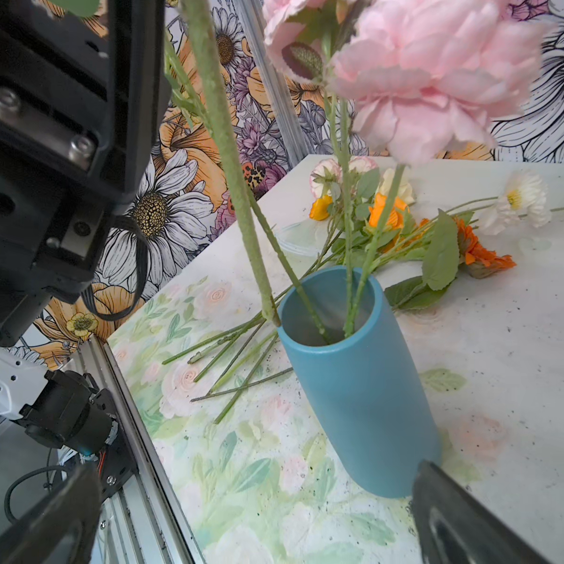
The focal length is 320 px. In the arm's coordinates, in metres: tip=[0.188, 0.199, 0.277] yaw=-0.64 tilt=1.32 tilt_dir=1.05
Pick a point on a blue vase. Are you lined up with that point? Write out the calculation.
Blue vase: pixel (355, 381)
Going straight down, the gripper lands: below the image
Gap right in the image ≈ 0.029 m
Gap up in the image ≈ 0.074 m
Image right, in the arm's axes = (cos(yaw), sin(yaw)) = (cos(-0.64), sin(-0.64)) = (0.802, -0.597)
Image up, in the arm's axes = (-sin(yaw), cos(yaw)) = (0.597, 0.802)
Move = gap right * image right + gap up * image up = 0.029 * (0.802, -0.597) + 0.074 * (0.597, 0.802) = (0.067, 0.042) m
Goal = tip + move = (0.188, 0.199) + (0.067, 0.042) = (0.255, 0.241) m
Distance to move = sqrt(0.067^2 + 0.042^2) = 0.079 m
Lined up (within 0.02 m)? 0.079 >= 0.02, so no
